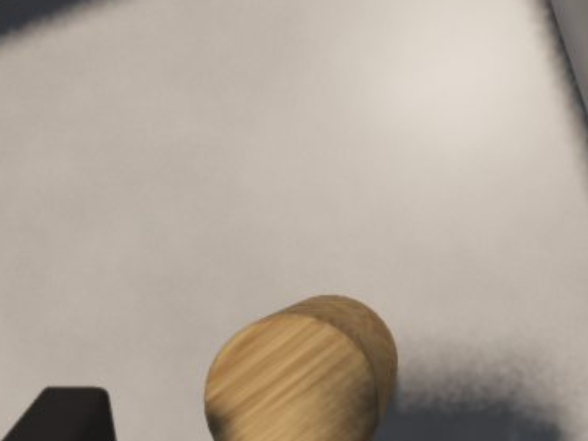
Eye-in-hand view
which nearer the bin seen at <252, 161> or the cylinder seen at <301, 392> - The cylinder
the surface at <232, 432> or the surface at <376, 256> in front - The surface at <232, 432>
the surface at <222, 341> depth (from camera) - 0.224 m
Distance (the surface at <376, 256>, the bin seen at <252, 161>) - 0.048 m
the surface at <416, 400> distance from lens - 0.210 m
